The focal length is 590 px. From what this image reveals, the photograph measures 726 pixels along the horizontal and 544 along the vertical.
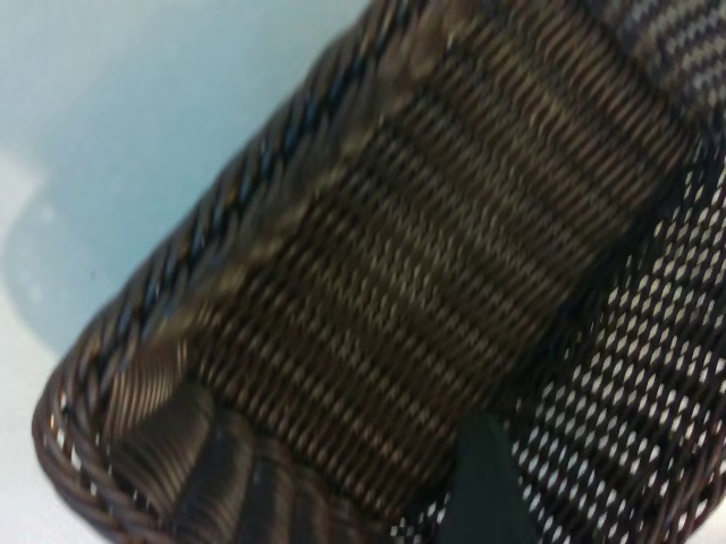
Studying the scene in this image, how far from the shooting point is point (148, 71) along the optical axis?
0.610 feet

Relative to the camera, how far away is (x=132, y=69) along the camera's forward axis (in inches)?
7.28

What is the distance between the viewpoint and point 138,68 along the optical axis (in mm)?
185

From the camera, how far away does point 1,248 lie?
184 mm

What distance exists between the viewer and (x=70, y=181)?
0.19m

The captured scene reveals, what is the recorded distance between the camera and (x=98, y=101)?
0.18 meters
